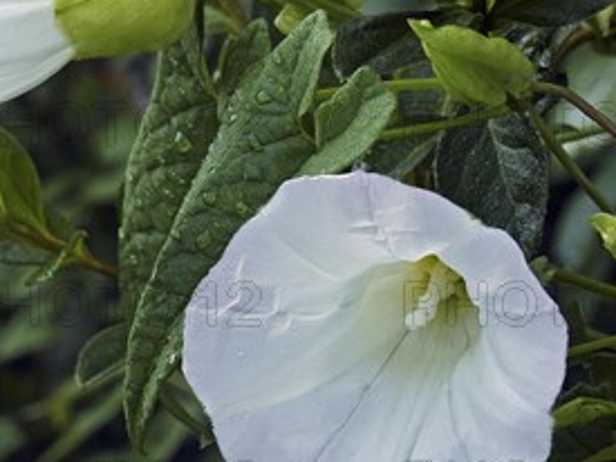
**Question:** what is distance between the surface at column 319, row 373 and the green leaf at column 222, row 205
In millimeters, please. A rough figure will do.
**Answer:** 28

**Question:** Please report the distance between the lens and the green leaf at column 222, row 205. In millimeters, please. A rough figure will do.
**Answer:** 412

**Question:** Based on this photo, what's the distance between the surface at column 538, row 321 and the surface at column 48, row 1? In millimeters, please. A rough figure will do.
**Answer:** 96

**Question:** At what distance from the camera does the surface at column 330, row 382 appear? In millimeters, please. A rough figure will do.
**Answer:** 417

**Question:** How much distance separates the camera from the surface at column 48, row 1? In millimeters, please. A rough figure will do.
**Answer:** 437

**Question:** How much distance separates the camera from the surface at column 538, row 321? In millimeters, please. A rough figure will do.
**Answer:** 387

